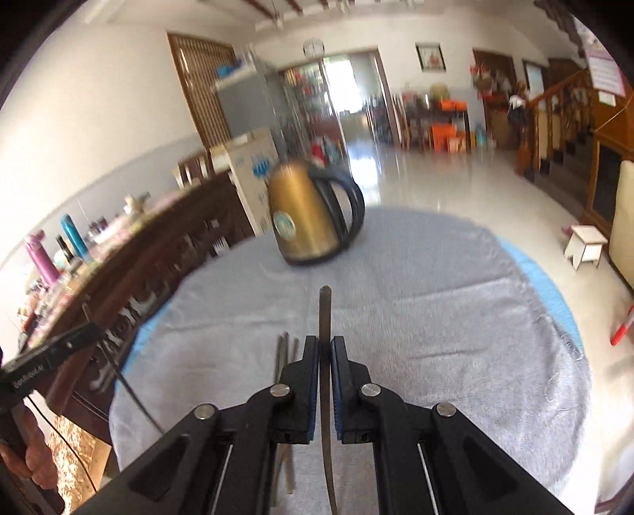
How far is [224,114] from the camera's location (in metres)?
2.324

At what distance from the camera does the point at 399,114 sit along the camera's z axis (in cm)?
342.0

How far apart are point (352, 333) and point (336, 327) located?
0.028 metres

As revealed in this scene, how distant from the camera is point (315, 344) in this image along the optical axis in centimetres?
11.6

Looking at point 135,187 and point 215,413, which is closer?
point 215,413

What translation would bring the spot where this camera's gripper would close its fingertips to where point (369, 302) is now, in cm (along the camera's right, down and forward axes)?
(7.6, 0.1, 25.2)

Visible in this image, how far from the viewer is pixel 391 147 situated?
13.050 feet

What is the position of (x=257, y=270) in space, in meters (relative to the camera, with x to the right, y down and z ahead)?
(-0.146, -0.020, 0.544)

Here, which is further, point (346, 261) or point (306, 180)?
point (346, 261)

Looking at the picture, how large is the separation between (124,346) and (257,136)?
2.142m

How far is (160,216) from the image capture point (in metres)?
0.558

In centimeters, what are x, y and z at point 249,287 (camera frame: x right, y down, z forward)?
(-15.3, 1.8, 50.0)

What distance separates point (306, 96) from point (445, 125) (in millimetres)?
2483

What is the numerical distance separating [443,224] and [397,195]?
6.185ft

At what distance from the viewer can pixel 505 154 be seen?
279.1 centimetres

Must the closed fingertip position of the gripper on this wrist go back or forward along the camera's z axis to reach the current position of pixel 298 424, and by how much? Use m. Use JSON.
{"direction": "back", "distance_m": 0.060}

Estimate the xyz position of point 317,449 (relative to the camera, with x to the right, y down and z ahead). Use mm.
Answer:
(-4, 191, 225)

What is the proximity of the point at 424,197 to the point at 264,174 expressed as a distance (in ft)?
4.930

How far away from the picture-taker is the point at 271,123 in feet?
7.822

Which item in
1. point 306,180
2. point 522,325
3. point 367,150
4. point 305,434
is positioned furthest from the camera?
point 367,150

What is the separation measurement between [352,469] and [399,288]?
28.2 centimetres

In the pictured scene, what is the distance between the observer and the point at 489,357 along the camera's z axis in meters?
0.246

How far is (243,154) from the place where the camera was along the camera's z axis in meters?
1.677

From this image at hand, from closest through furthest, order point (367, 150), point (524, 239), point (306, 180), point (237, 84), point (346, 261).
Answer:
point (306, 180), point (346, 261), point (524, 239), point (237, 84), point (367, 150)

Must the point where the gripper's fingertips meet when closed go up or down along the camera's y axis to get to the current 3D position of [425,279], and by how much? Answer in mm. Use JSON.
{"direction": "up", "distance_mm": 35}

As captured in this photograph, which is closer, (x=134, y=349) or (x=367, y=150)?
(x=134, y=349)

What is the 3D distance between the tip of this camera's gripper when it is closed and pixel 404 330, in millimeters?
229
